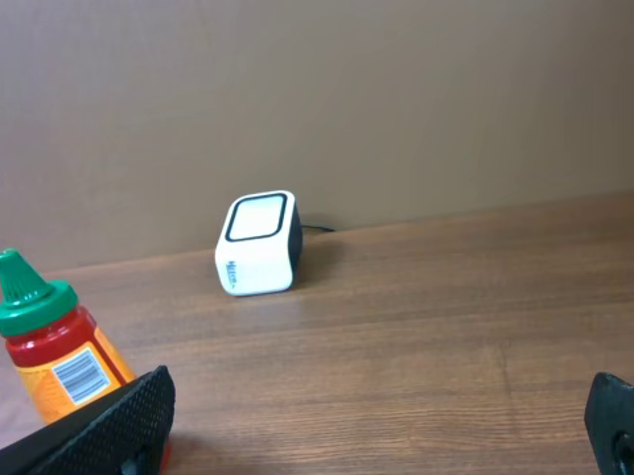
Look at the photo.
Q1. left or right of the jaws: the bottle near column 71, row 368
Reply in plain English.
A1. The side of the gripper that the bottle near column 71, row 368 is on is the left.

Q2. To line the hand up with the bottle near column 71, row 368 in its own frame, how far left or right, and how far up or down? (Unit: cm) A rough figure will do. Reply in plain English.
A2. Aligning the claw with the bottle near column 71, row 368 in the gripper's own frame takes 12 cm left and 4 cm down.

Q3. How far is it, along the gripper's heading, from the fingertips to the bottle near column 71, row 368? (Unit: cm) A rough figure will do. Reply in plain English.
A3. In the gripper's forward direction, the gap from the tips to the bottle near column 71, row 368 measures 5 cm.

